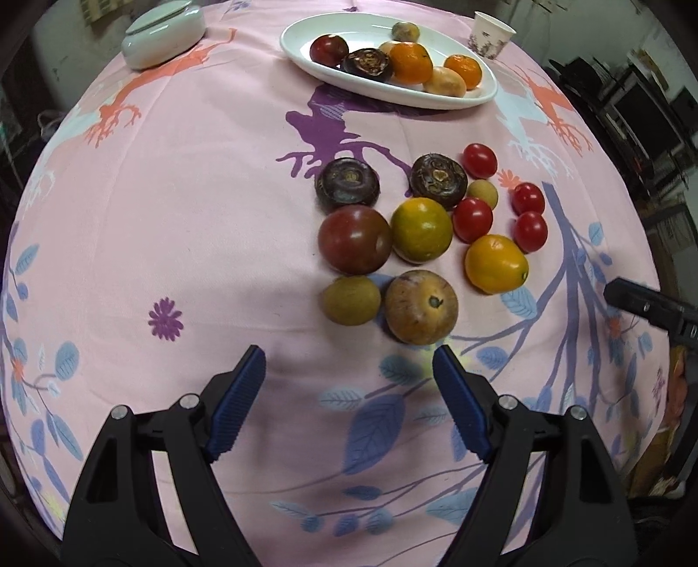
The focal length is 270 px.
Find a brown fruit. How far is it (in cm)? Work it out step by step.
Pixel: (421, 306)
Opposite edges: (420, 269), (420, 345)
Apparent size = 345 − 269 = 76 px
True size ≈ 4.0 cm
Distance = focal length × true size / apparent size = 270 × 4.0 / 76 = 14.2 cm
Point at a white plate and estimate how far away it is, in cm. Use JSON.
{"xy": [301, 48], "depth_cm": 22.1}
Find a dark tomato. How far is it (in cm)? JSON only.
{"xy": [354, 239], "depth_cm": 13.4}
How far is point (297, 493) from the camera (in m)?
0.115
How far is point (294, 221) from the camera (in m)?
0.167
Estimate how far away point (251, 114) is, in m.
0.191
